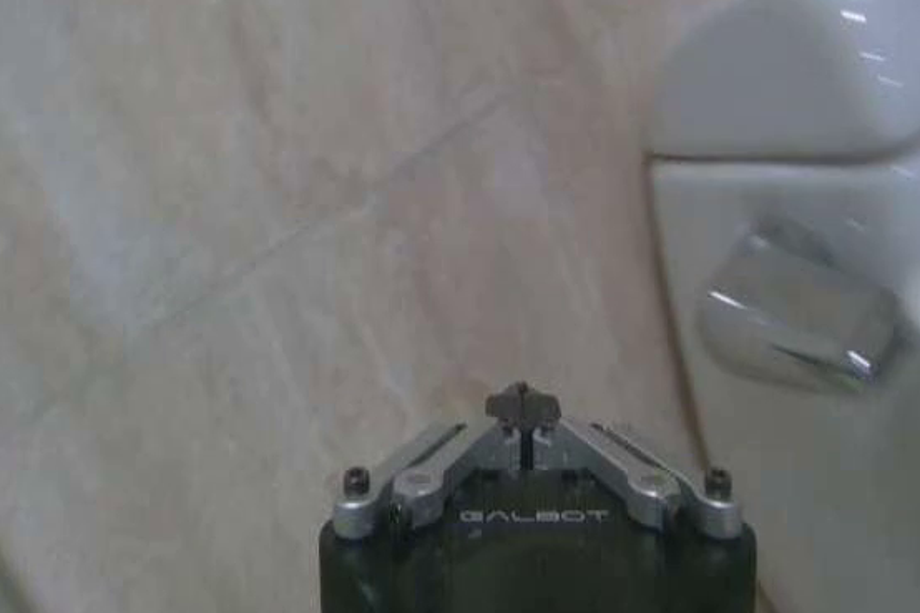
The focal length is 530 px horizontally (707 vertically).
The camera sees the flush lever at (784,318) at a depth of 20.4 cm.
